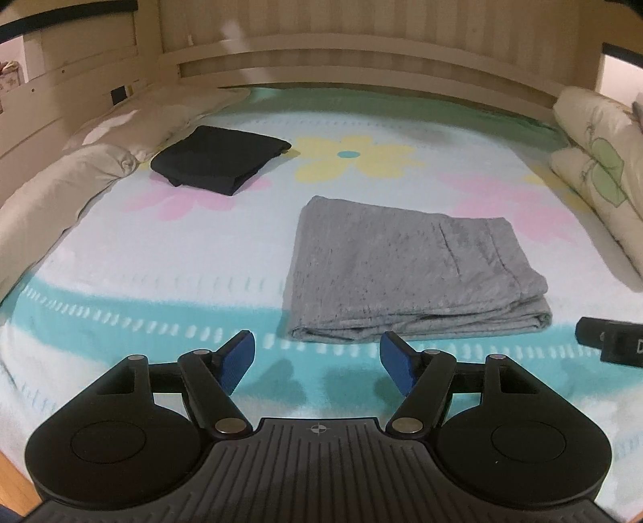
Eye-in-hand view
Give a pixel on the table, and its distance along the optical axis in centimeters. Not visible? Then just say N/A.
N/A
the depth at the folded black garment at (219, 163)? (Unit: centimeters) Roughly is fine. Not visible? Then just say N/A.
approximately 50cm
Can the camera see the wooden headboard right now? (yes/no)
yes
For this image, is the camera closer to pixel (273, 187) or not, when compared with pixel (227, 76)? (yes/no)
yes
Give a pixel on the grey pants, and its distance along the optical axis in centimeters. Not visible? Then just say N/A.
(405, 270), 30cm
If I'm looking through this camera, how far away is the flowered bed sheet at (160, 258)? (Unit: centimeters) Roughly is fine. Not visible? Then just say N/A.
approximately 37cm
